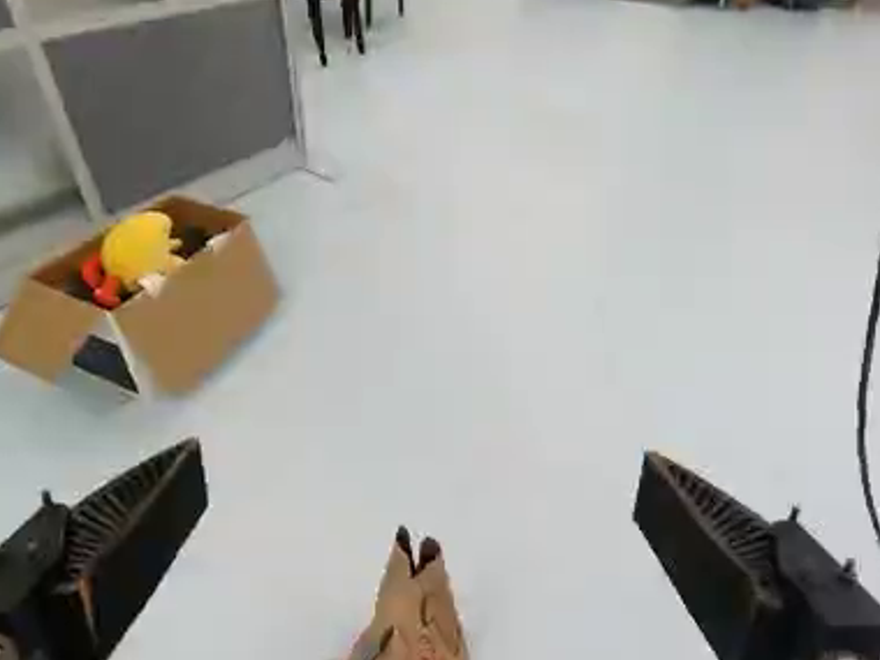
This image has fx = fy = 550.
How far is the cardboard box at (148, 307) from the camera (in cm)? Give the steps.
True size ~ 58.2 cm
Edges: (33, 371), (259, 248)
Size in the image = sqrt((259 - 33)**2 + (371 - 248)**2) = 257 px
Distance from the camera = focal length * true size / size in the image = 550 * 58.2 / 257 = 124.6 cm
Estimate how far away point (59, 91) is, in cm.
147.0
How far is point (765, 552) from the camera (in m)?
0.13
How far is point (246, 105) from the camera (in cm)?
202.6
